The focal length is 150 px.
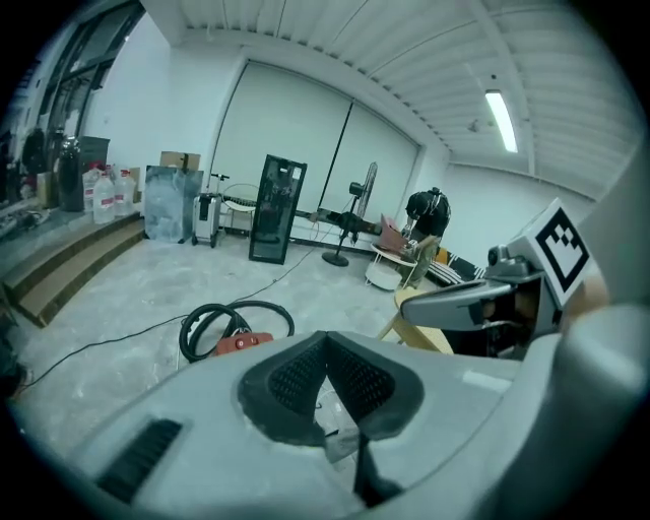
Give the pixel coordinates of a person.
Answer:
(428, 215)

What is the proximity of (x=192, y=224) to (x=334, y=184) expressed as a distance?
222.8 cm

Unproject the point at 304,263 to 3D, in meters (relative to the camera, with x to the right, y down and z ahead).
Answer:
(-0.280, 0.104, 1.923)

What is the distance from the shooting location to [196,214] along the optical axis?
4.330 ft

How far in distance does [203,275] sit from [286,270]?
81.4cm

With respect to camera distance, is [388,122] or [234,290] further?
[388,122]

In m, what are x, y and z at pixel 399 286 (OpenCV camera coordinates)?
(1.044, 0.450, 2.031)

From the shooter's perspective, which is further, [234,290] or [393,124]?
[393,124]

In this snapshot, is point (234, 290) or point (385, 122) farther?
point (385, 122)

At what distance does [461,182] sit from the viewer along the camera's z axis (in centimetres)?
270.7

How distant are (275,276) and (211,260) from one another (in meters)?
0.68

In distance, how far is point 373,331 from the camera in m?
1.12

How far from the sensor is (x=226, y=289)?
105.7 centimetres

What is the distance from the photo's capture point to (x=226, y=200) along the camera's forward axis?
2018mm

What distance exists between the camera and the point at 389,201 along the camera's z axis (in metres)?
3.08

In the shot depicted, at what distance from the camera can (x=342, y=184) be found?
2611mm

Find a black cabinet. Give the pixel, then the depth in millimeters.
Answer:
[273,208], 1435 millimeters

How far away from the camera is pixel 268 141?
1.91m

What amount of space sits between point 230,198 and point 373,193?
2583 mm
